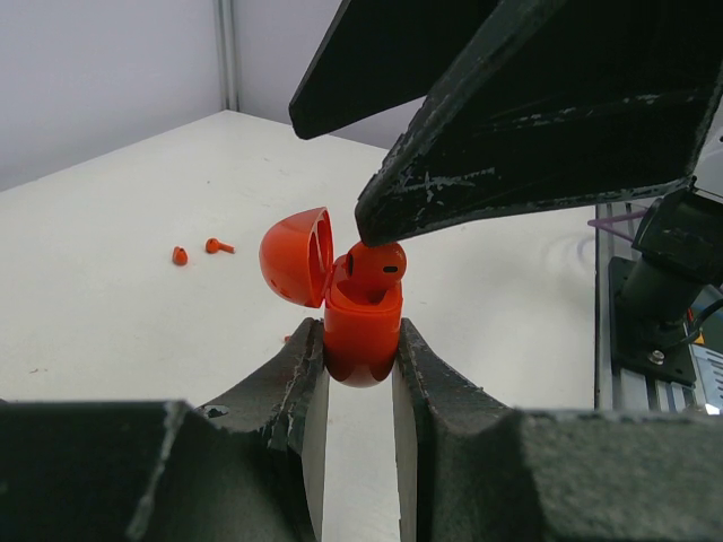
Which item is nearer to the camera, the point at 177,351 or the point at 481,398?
the point at 481,398

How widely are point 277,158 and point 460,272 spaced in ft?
1.209

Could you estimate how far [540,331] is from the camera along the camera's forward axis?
0.434 m

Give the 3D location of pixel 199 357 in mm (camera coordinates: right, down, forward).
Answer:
(-135, 68, 367)

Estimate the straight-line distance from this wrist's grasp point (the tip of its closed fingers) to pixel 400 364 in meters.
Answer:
0.043

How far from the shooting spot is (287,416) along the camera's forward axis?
0.073 meters

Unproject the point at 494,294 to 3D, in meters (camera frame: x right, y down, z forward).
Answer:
(0.142, 0.020, 0.476)

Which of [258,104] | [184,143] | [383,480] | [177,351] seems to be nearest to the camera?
[383,480]

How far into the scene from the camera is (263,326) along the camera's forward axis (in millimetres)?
402

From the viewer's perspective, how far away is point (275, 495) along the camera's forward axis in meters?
0.064

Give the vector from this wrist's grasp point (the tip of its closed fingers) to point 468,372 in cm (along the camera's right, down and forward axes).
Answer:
(9.2, 6.6, 23.3)

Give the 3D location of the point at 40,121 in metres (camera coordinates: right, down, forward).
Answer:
(-0.426, -0.204, 0.580)

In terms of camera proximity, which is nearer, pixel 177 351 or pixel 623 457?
pixel 623 457

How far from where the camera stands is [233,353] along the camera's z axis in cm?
37.3

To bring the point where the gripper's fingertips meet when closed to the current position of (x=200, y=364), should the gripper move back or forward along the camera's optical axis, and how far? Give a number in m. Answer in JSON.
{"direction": "forward", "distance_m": 0.211}

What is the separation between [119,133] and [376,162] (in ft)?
1.352

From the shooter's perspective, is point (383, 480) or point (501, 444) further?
point (383, 480)

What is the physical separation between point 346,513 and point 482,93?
10.49 inches

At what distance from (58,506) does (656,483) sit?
41mm

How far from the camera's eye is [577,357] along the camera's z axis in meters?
0.410

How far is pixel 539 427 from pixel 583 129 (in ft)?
0.306

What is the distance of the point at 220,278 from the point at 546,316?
336 millimetres

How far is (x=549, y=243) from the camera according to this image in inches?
22.61

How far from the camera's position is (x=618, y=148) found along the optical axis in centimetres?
10.7

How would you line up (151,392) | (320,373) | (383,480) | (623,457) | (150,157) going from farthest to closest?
1. (150,157)
2. (151,392)
3. (383,480)
4. (320,373)
5. (623,457)

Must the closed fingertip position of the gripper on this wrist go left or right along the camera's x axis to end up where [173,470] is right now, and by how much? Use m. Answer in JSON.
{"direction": "left", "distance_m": 0.017}

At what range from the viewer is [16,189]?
1.807 ft
